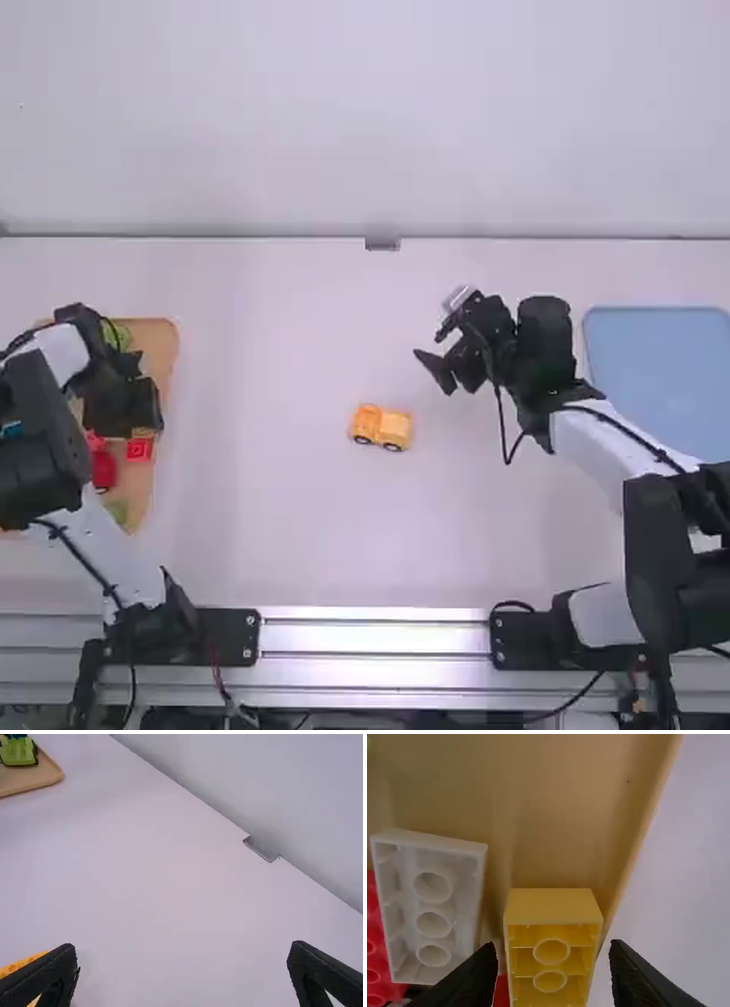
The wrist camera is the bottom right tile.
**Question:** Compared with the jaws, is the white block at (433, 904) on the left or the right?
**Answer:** left

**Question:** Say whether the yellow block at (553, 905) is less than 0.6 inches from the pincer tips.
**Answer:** no

